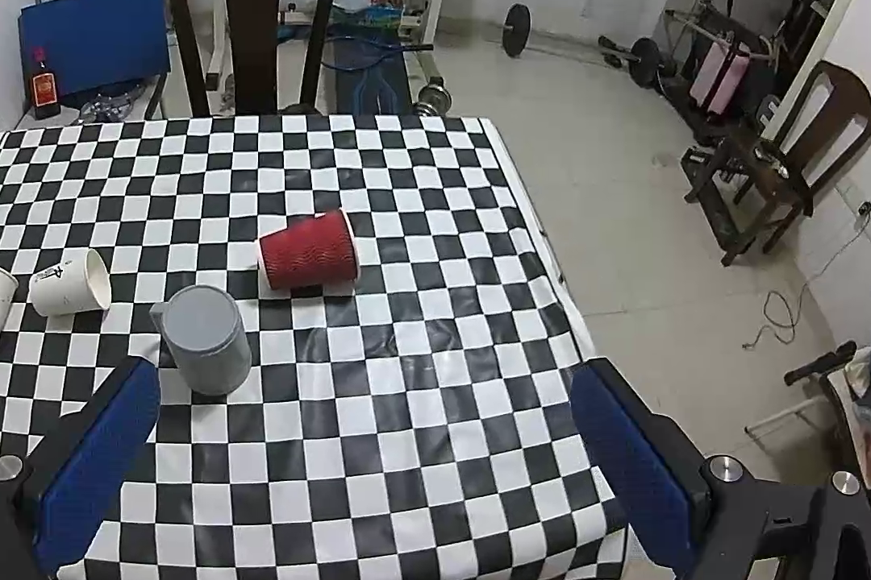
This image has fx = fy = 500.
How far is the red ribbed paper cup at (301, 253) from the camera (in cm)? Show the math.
Actual size: about 10.4 cm
Opposite edges: (259, 263), (353, 243)
Size in the image = sqrt((353 - 259)^2 + (263 - 243)^2) = 96 px
Depth = focal length * actual size / size in the image = 500 * 10.4 / 96 = 54.2 cm
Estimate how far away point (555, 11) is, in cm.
248.1
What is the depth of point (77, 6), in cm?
110.1
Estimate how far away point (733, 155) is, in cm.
173.3
